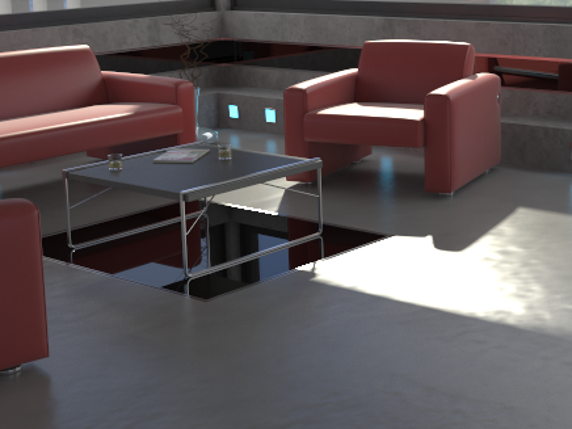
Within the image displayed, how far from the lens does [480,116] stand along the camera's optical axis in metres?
7.52

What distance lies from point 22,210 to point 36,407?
0.74 metres

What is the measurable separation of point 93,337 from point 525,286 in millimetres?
1986

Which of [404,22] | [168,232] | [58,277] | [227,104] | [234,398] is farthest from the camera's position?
[227,104]

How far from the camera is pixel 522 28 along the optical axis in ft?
27.2

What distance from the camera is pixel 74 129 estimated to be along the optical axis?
23.9 ft

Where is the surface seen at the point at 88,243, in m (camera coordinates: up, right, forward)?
(-0.15, -1.08, 6.49)

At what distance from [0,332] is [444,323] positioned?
1816mm

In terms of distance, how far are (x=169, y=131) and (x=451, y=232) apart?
7.61 ft

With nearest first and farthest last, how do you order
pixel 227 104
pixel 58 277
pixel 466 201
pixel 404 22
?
pixel 58 277 < pixel 466 201 < pixel 404 22 < pixel 227 104

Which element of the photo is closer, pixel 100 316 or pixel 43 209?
pixel 100 316

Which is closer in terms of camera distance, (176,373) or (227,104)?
(176,373)

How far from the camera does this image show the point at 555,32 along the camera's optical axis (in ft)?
26.6

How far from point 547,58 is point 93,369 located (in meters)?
4.73

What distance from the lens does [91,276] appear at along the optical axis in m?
5.89

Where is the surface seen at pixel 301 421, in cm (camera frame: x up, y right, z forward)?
(-71, 5, 409)

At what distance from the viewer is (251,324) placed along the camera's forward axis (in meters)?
5.09

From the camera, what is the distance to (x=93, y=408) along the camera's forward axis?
4.29 m

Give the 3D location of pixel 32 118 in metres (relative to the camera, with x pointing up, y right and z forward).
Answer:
(0.62, -1.63, 7.57)

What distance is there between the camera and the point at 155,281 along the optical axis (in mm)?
5768

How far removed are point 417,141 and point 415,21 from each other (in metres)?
2.11

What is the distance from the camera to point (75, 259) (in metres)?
6.21
